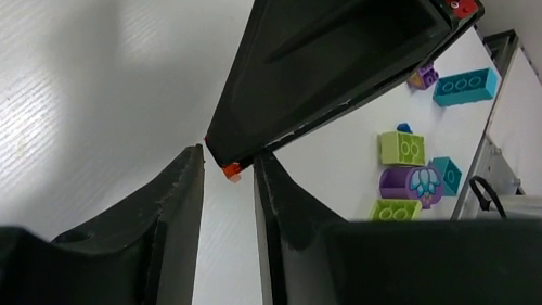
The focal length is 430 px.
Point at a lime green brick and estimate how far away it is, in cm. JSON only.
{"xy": [401, 148], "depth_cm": 42.1}
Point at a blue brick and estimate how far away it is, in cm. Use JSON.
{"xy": [472, 87], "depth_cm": 48.0}
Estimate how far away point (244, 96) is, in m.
0.139
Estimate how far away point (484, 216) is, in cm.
49.5
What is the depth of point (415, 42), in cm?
12.8
